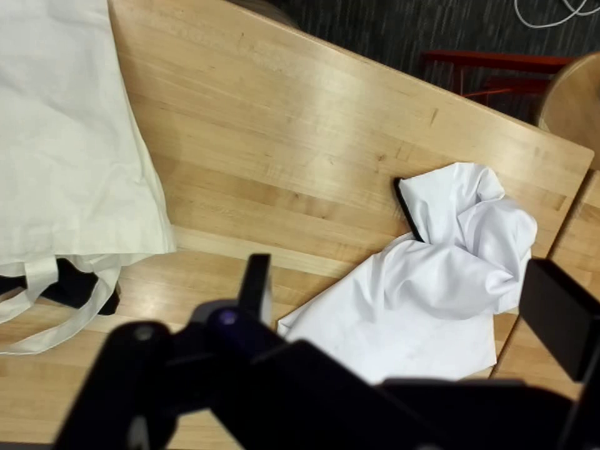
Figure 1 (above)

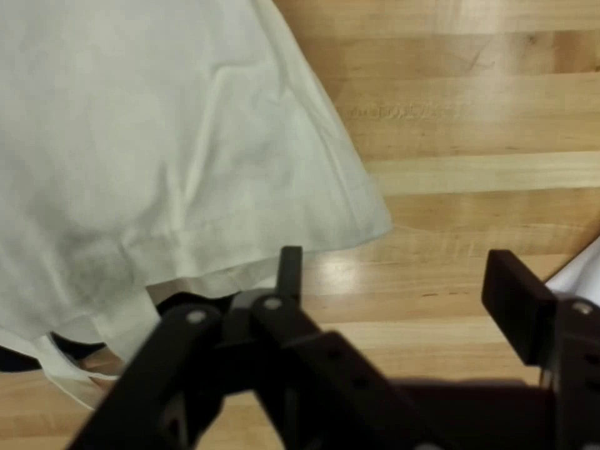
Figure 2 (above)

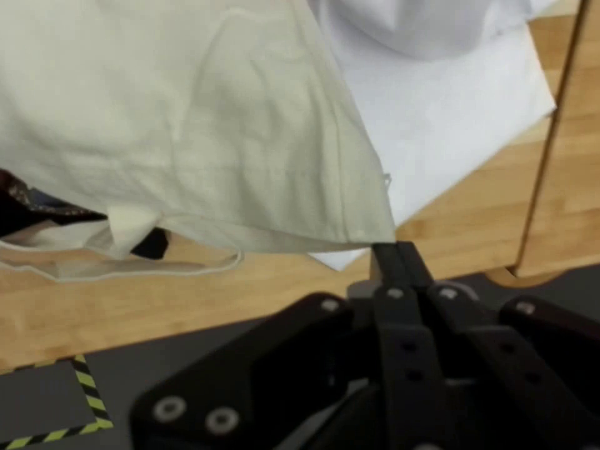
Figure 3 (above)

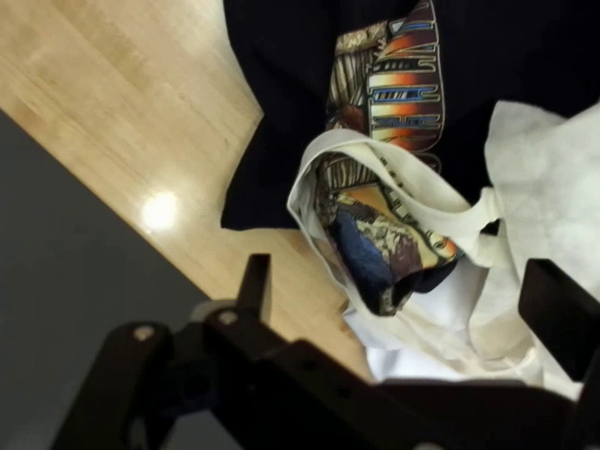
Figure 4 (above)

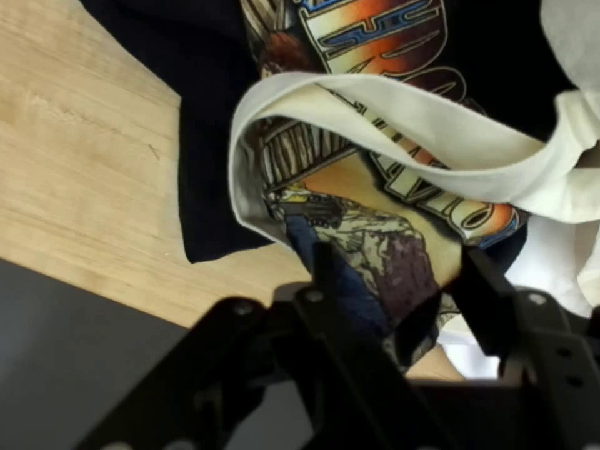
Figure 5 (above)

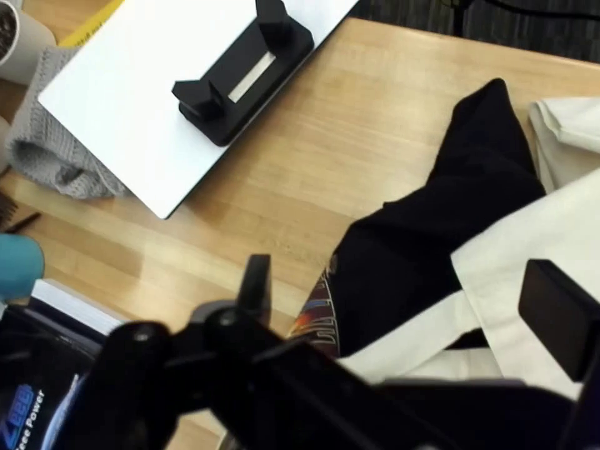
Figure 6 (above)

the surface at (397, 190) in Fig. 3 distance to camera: 46.5 cm
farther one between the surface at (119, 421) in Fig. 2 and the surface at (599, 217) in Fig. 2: the surface at (599, 217) in Fig. 2
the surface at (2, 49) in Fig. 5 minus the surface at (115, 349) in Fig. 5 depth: -134.0 cm
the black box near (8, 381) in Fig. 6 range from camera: 45.0 cm
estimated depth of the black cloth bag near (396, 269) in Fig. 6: 34.0 cm
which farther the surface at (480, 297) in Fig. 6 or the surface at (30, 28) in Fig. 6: the surface at (30, 28) in Fig. 6
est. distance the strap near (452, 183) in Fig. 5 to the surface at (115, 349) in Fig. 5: 165.6 cm
